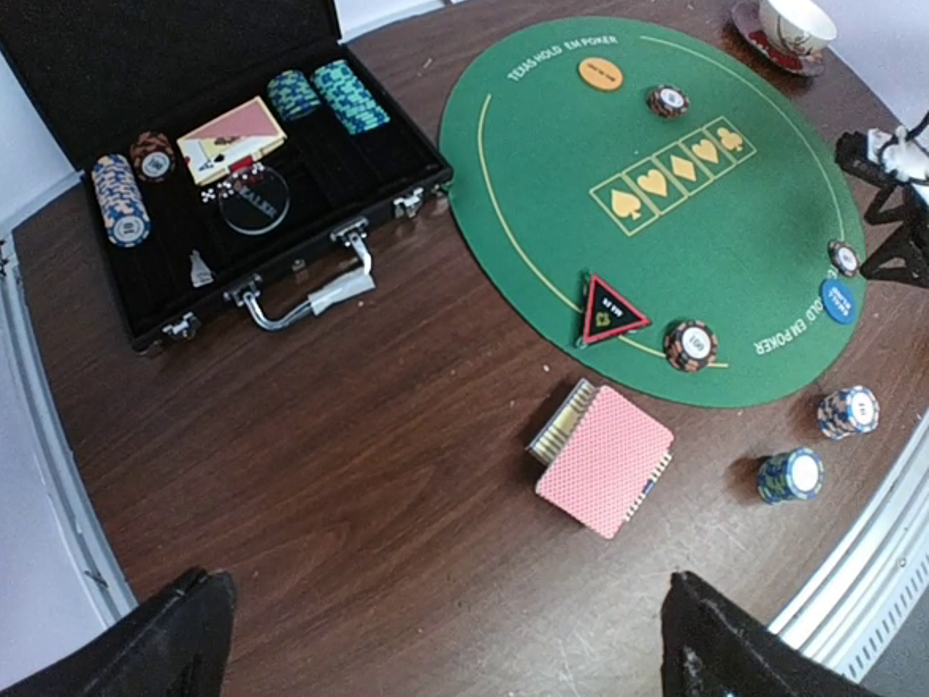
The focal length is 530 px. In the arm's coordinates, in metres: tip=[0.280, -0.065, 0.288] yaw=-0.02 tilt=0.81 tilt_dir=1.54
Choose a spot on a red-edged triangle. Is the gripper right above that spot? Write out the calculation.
Red-edged triangle: pixel (609, 317)
Spot straight below the gripper: (435, 559)
Offset right in the picture ≈ 0.136 m
Offset up in the picture ≈ 0.181 m
Picture right, in the arm's axes = (cos(yaw), sin(yaw)) = (cos(-0.02), sin(-0.02)) = (1.000, -0.020)
Picture up, in the arm's axes = (-sin(yaw), cos(yaw)) = (0.020, 1.000)
Move = offset right · picture right + offset up · picture up = 0.136 · (1.000, -0.020) + 0.181 · (0.020, 1.000) = (0.140, 0.178) m
New position = tip + move = (0.280, -0.065) + (0.140, 0.178) = (0.420, 0.113) m
Length of the move = √(0.140² + 0.178²) = 0.226 m
Lined up (within 0.02 m)? 0.226 ≥ 0.02, so no
